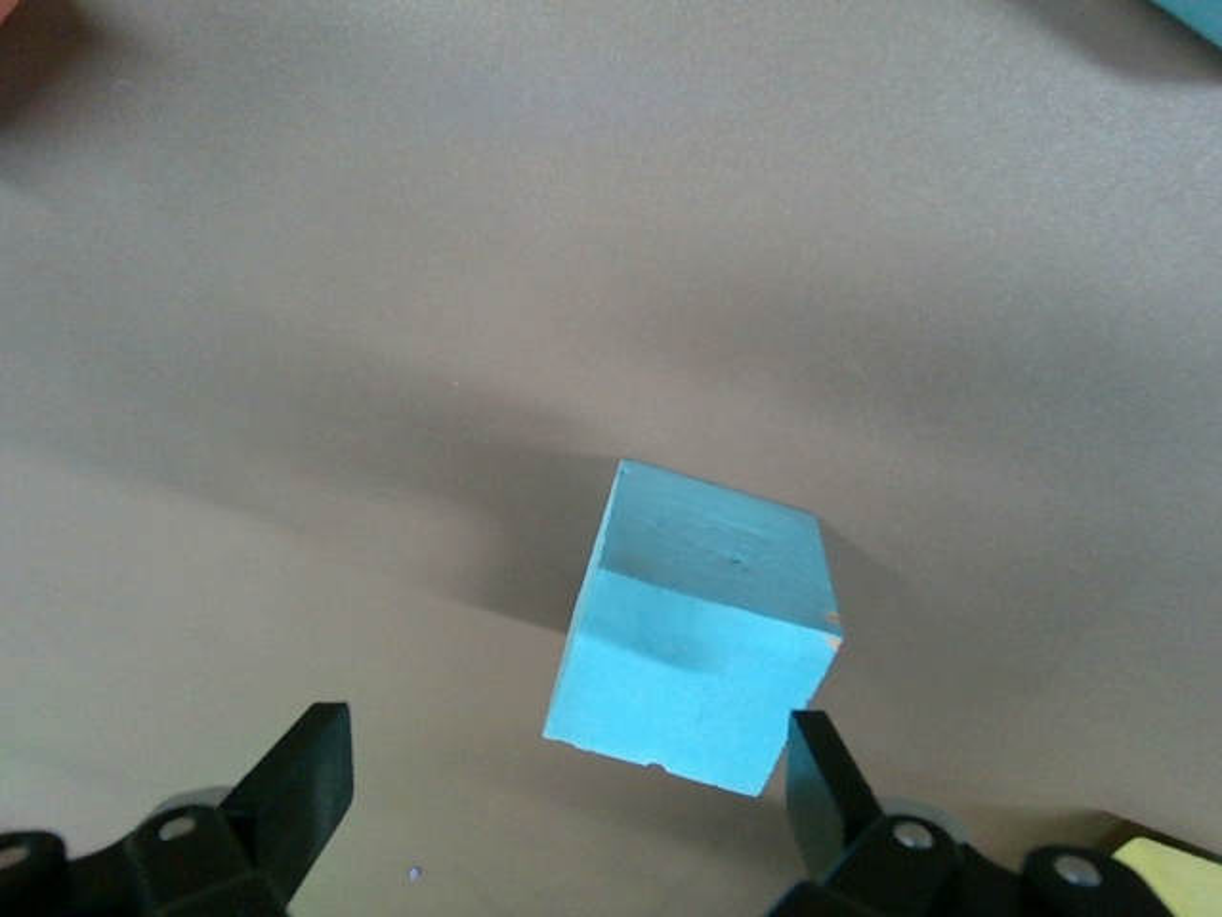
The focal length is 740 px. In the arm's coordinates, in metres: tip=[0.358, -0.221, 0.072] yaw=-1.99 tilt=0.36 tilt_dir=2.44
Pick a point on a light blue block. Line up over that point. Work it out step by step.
Light blue block: at (707, 621)
Going straight down, the gripper lands at: (585, 673)
Gap right in the picture: about 0.029 m
Gap up in the picture: about 0.017 m
Picture right, in the arm's axes = (cos(yaw), sin(yaw)) = (cos(-1.99), sin(-1.99)) = (-0.407, -0.913)
Picture up, in the arm's axes = (-sin(yaw), cos(yaw)) = (0.913, -0.407)
Move = gap right * picture right + gap up * picture up = 0.029 * (-0.407, -0.913) + 0.017 * (0.913, -0.407) = (0.004, -0.033) m
New position = tip + move = (0.358, -0.221) + (0.004, -0.033) = (0.362, -0.254) m
Length of the move = sqrt(0.004^2 + (-0.033)^2) = 0.033 m
Lined up before moving (within 0.02 m)? 0.033 >= 0.02, so no
